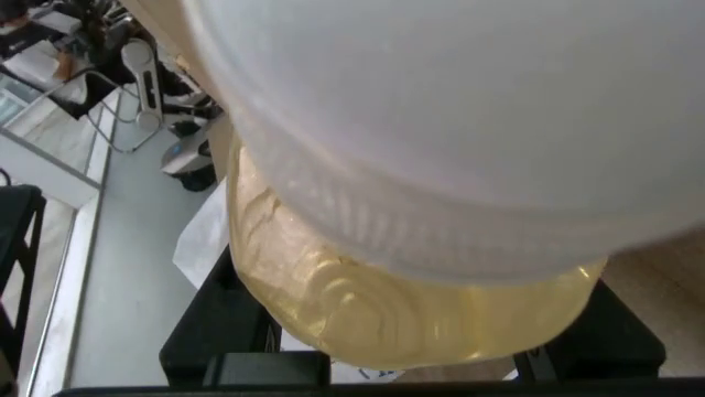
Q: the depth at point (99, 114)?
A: 2.75 m
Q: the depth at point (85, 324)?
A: 1.72 m
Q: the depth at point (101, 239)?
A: 2.08 m
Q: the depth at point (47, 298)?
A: 1.99 m
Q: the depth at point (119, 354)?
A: 1.53 m
